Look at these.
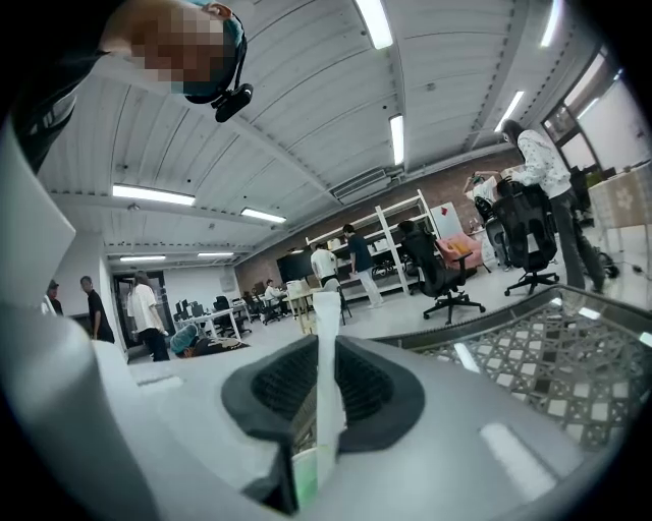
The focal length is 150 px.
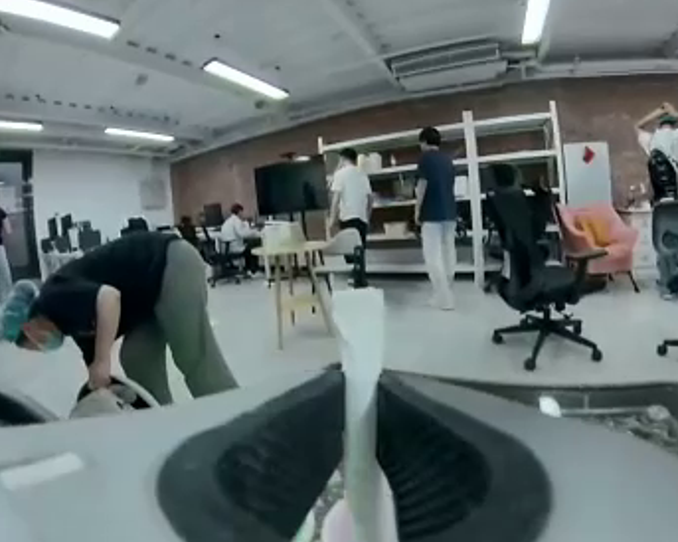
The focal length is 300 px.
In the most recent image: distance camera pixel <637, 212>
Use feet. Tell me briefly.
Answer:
Relative to the camera, pixel <637, 212> sits at a depth of 8.1 ft.
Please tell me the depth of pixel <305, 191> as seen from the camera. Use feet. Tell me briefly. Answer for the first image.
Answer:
Relative to the camera, pixel <305, 191> sits at a depth of 11.5 ft.
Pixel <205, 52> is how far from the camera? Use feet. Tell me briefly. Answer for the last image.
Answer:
The estimated depth of pixel <205, 52> from the camera is 8.8 ft.
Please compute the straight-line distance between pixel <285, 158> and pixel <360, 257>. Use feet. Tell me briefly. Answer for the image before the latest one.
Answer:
The segment joining pixel <285, 158> and pixel <360, 257> has a length of 6.7 ft.
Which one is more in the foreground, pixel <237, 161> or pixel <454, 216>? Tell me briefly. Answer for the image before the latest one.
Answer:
Comparing how far pixel <237, 161> and pixel <454, 216> are from the camera, the nearer is pixel <237, 161>.
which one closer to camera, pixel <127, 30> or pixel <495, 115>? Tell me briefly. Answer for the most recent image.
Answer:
Between pixel <127, 30> and pixel <495, 115>, the one that comes first in depth is pixel <127, 30>.
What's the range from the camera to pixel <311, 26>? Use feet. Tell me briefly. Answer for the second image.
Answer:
The depth of pixel <311, 26> is 8.1 ft.
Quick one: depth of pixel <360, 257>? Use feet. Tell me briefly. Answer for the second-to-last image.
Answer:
Relative to the camera, pixel <360, 257> sits at a depth of 8.7 ft.
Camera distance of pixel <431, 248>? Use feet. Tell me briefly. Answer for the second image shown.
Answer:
Pixel <431, 248> sits 8.6 ft from the camera.
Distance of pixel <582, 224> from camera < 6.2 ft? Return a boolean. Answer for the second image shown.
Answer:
False
